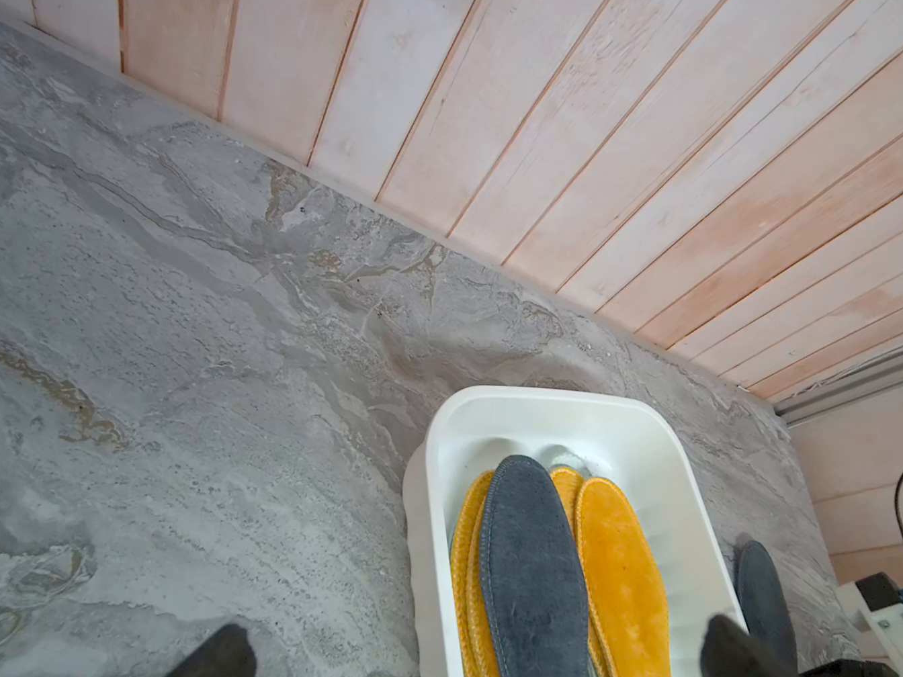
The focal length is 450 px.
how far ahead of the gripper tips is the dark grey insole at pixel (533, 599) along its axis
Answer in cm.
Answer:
12.3 cm
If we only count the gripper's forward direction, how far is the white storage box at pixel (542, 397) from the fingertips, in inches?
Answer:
8.3 in
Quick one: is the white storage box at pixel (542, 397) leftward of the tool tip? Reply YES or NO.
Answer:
NO
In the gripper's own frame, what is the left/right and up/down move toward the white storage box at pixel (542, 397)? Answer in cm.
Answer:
Right by 4.4 cm and down by 5.9 cm
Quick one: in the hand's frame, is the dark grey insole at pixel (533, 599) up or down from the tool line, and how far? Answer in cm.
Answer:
Down by 14.0 cm
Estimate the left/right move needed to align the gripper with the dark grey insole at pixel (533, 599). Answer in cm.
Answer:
Right by 3.2 cm
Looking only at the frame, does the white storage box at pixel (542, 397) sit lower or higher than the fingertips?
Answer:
Higher
